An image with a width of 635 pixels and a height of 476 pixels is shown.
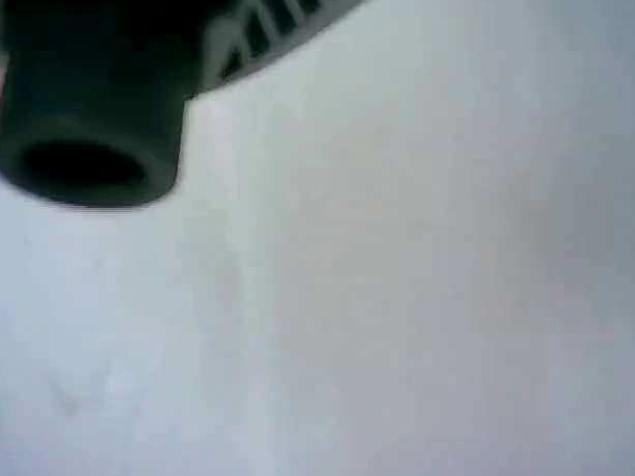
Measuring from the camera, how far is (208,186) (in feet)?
0.741

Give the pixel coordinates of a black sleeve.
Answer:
(87, 120)

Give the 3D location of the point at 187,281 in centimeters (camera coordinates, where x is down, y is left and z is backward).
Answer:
(2.1, 6.2, -22.6)

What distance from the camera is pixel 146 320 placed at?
226mm

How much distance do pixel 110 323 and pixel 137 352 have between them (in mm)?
19

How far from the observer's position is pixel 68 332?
0.749 ft

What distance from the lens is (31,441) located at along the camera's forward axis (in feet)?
0.748

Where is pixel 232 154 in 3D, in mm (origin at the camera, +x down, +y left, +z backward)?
(-40, 41, -225)

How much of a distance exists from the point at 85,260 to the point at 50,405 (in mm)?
72

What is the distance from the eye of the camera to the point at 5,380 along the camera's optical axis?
0.229m

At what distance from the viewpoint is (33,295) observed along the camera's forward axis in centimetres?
22.9

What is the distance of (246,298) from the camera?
0.223 metres

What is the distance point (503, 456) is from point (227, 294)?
0.148 metres

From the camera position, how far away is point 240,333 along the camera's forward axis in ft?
0.732

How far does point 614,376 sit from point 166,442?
0.210m
